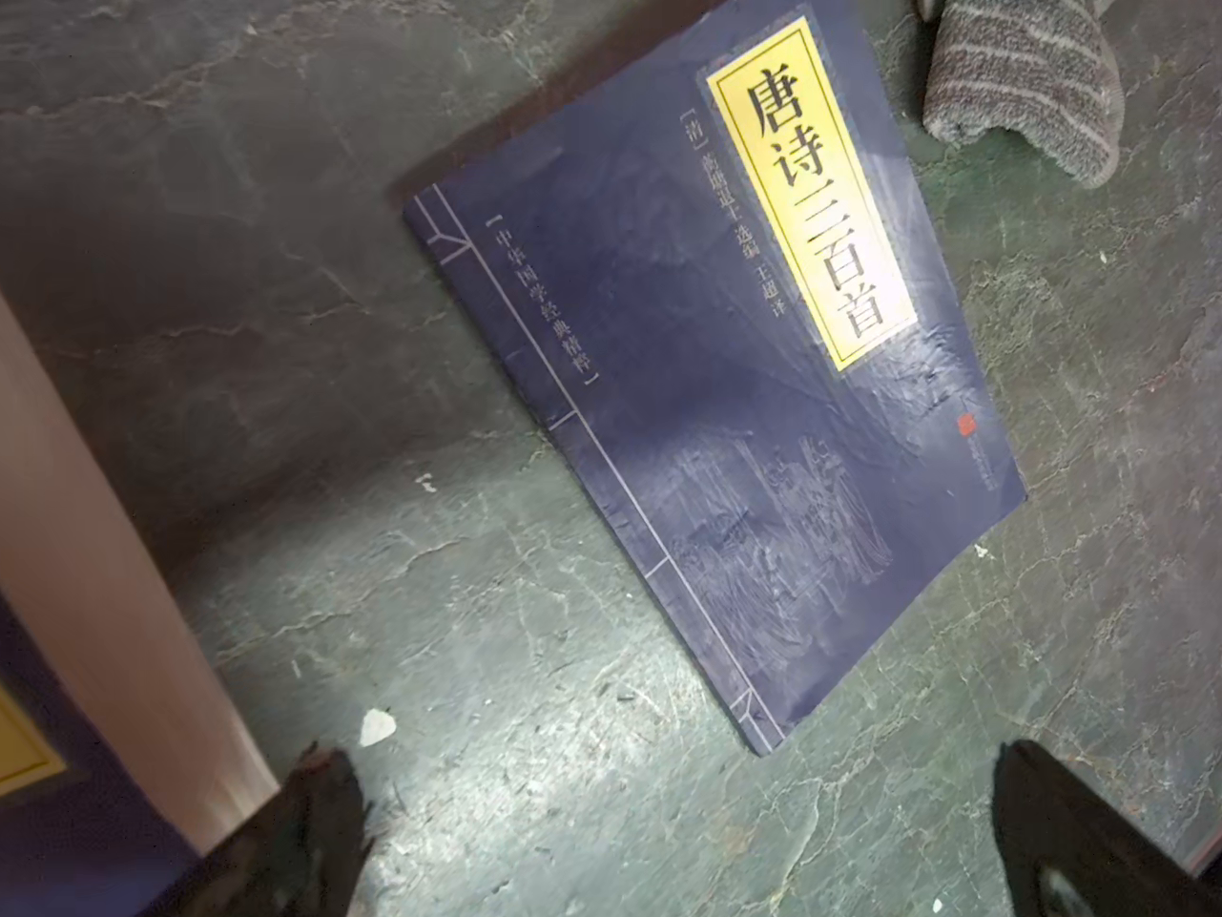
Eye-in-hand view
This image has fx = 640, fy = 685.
0.25 metres of clearance, enough for the book at (689, 253)?
a) Yes
b) No
a

Set the gripper width for the yellow title label at (772, 90): how wide is it?
a) 0.033 metres
b) 0.056 metres
c) 0.092 metres
d) 0.154 metres
a

What's the camera depth reading for the book at (689, 253)?
a) 0.191 metres
b) 0.036 metres
c) 0.062 metres
d) 0.109 metres
a

Work out how far the yellow title label at (772, 90) is from the camera's viewpoint.
a) 0.702 metres
b) 0.187 metres
c) 0.363 metres
b

